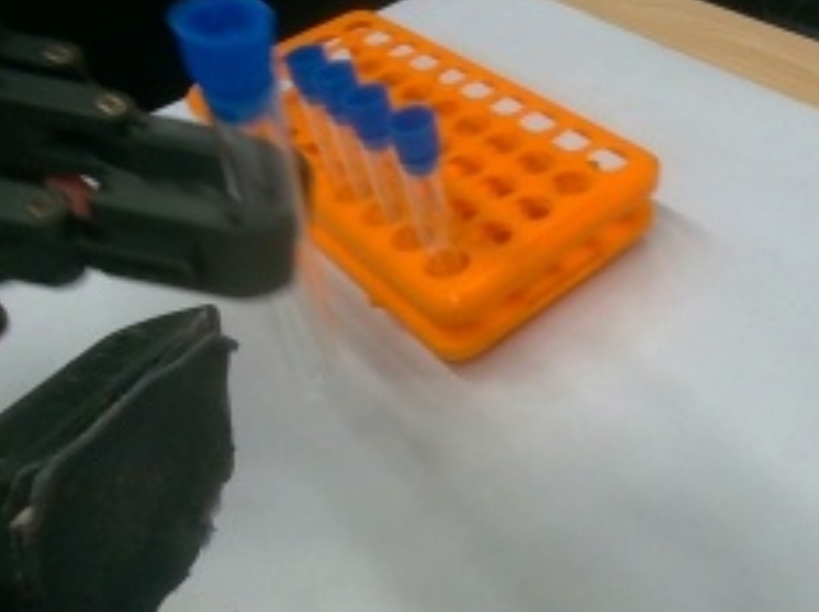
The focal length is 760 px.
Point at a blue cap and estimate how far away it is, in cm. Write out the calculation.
Location: (222, 22)
Endpoints: (183, 55), (271, 55)
Size in the image = 271 − 183 = 88 px
Actual size ≈ 1.5 cm
Distance from the camera = focal length × actual size ÷ size in the image = 760 × 1.5 ÷ 88 = 13.0 cm
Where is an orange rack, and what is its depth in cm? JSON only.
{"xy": [551, 183], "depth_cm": 32.4}
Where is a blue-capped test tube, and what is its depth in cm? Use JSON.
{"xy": [411, 124], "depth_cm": 24.8}
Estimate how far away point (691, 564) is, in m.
0.25
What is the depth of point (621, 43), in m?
0.49
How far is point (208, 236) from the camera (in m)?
0.15
